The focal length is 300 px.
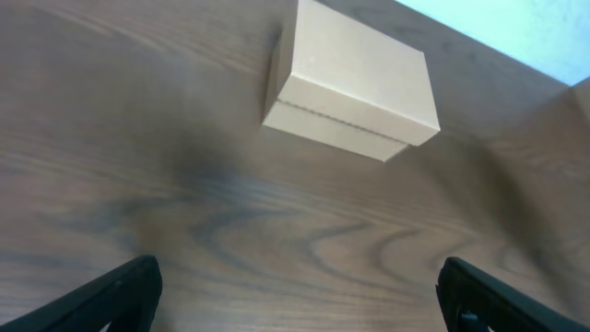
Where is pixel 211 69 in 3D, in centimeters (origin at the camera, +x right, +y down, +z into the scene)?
(-10.9, -12.4, 38.1)

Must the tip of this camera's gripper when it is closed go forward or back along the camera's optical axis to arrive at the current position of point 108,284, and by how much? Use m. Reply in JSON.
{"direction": "back", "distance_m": 0.022}

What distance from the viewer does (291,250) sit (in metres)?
0.326

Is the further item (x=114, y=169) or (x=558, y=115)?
(x=558, y=115)

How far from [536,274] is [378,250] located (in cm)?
30.9

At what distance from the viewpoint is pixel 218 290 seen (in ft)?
0.919

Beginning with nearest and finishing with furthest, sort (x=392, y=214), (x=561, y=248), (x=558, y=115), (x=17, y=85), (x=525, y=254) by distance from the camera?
(x=17, y=85) → (x=392, y=214) → (x=525, y=254) → (x=561, y=248) → (x=558, y=115)

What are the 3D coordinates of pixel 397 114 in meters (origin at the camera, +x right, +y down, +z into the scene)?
(0.113, -0.058, 0.336)

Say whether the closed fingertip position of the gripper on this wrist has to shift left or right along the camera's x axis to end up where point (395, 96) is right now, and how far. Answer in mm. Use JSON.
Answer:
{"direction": "right", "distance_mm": 115}

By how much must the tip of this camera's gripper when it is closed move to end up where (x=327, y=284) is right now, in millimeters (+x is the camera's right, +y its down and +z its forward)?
(35, 95, 232)

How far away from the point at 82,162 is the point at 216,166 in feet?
0.406

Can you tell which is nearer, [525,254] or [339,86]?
[339,86]

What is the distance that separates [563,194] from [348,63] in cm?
59.8

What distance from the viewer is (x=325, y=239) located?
34.9 centimetres

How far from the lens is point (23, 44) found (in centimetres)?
29.9

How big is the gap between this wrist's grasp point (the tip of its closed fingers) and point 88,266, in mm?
236

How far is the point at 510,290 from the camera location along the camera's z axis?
0.236ft

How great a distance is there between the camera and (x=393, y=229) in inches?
15.58

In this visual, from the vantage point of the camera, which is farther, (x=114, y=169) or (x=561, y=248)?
(x=561, y=248)

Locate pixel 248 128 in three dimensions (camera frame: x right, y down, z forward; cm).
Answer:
(-5.9, -4.6, 36.8)

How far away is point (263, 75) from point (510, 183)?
0.491m

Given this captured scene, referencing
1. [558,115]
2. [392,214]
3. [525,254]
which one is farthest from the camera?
[558,115]

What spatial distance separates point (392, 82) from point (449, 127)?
25.8cm

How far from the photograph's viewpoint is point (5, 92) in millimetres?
275

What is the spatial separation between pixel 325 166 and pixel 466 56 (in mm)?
533

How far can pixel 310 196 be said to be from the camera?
36.4 centimetres

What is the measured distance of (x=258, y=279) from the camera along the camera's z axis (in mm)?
299
